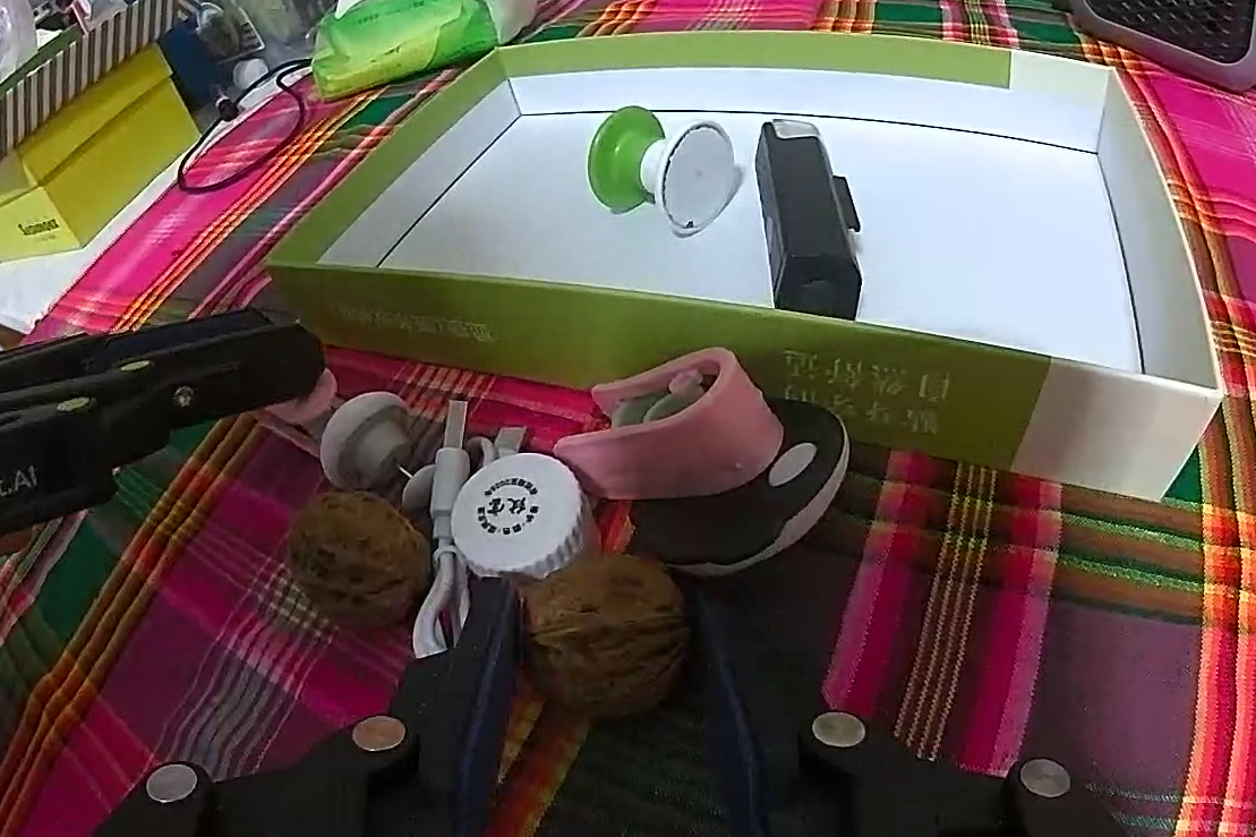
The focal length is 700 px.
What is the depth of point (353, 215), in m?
0.221
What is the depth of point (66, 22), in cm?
65.0
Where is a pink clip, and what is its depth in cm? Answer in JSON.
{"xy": [677, 435], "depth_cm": 11.8}
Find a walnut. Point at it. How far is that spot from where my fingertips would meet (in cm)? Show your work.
Where the fingertips would meet: pixel (606, 616), depth ≈ 12.9 cm
Walnut: pixel (604, 645), depth ≈ 11.0 cm
Forward = object depth - fingertip depth = 11.0 - 12.9 = -1.9 cm
Right of the fingertips ≈ 0.0 cm
Down from the fingertips ≈ 0.0 cm
Straight-line distance = sqrt(forward^2 + right^2 + down^2) = sqrt((-1.9)^2 + 0.0^2 + 0.0^2) = 1.9 cm
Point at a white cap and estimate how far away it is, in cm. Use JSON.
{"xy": [519, 520], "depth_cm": 13.3}
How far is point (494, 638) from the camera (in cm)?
10.5
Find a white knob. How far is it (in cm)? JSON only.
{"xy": [366, 435], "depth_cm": 16.0}
